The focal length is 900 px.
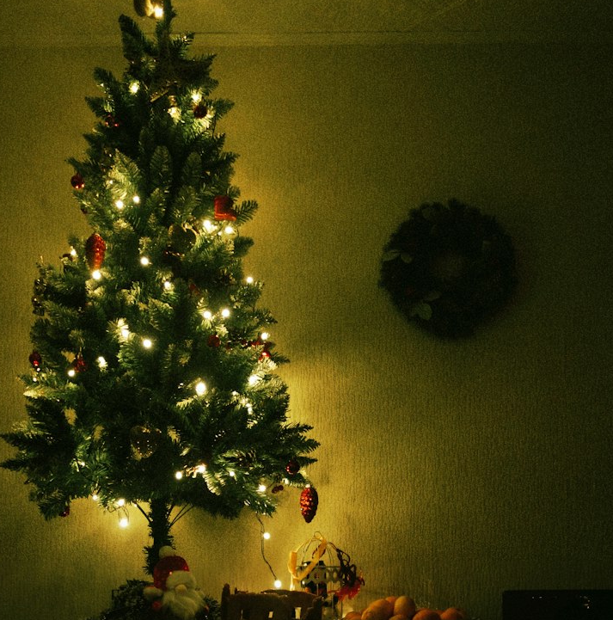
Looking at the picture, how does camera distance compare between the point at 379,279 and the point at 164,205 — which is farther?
the point at 379,279

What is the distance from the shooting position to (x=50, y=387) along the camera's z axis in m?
2.78

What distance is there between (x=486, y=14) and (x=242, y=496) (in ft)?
6.70

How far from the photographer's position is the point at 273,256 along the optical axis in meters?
3.50

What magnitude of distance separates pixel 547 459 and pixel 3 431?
6.64 ft

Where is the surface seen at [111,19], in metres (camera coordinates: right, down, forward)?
(-0.76, -1.13, 3.45)

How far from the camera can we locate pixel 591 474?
11.0 ft

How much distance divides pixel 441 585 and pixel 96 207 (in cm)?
181

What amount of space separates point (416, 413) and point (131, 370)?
1220 millimetres

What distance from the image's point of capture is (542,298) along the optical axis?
3.47 m

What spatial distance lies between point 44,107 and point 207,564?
1.90 m

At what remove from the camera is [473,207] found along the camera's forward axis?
11.5 feet

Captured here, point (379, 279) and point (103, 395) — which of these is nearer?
point (103, 395)

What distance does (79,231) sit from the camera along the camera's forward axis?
354 centimetres

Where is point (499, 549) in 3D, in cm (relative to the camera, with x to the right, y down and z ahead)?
(70, 87, 331)

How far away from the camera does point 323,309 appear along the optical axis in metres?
3.47

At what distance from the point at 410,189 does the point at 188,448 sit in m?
1.47

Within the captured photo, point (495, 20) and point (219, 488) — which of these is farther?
point (495, 20)

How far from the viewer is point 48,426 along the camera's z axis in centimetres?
263

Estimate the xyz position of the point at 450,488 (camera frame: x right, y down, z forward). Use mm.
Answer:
(530, 660, 3350)

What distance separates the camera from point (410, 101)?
3.59 meters
